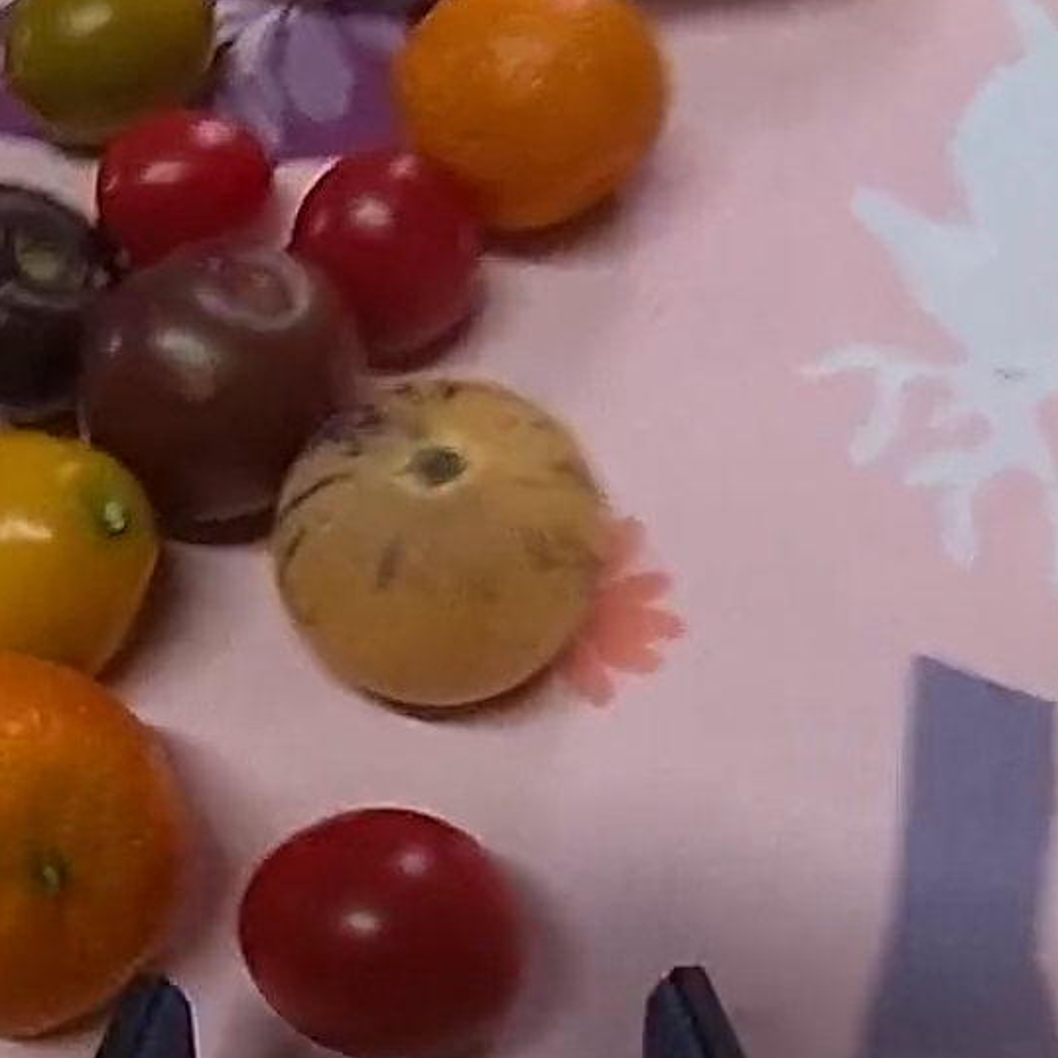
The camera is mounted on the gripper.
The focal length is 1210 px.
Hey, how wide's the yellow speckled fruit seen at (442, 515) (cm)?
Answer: It measures about 4.0 cm.
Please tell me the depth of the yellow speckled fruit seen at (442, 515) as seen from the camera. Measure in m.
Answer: About 0.140 m from the camera.
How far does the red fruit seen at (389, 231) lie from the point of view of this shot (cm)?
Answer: Estimated at 17.1 cm.
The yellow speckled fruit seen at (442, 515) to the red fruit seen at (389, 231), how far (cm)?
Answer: Estimated: 5.8 cm.
